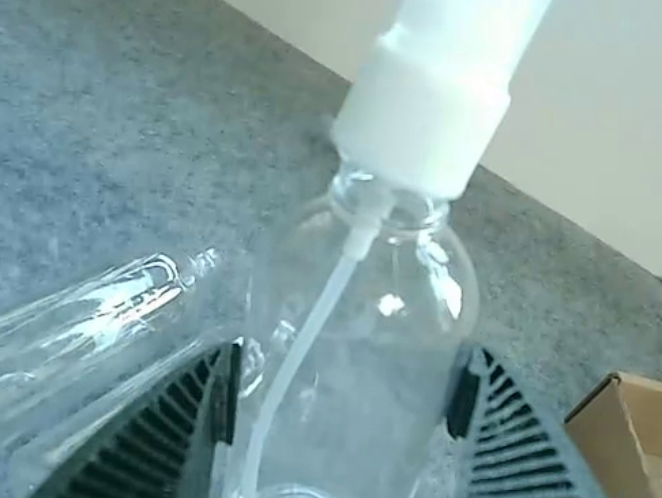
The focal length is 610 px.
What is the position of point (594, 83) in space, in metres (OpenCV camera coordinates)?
(0.171, -0.107, 0.406)

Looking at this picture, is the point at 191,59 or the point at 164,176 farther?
the point at 191,59

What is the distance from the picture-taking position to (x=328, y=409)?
4.50 inches

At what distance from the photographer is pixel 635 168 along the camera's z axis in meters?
0.41

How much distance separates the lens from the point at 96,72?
1.235 ft

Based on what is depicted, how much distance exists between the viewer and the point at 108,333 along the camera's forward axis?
0.22m

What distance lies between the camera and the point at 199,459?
0.327 feet

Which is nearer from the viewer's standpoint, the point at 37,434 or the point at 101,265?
the point at 37,434

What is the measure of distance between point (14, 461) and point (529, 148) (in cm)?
37.4

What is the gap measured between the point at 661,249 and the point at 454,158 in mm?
395

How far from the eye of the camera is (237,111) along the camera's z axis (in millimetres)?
402

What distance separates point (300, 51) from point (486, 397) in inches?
17.43

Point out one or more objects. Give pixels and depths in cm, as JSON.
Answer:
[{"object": "bottle", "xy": [387, 322], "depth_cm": 10.6}]

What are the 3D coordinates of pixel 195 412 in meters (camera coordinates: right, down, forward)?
(-0.023, 0.028, 0.104)

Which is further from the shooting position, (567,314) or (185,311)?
(567,314)

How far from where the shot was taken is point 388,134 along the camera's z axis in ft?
0.28

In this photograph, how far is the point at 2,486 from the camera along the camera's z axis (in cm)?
18.8
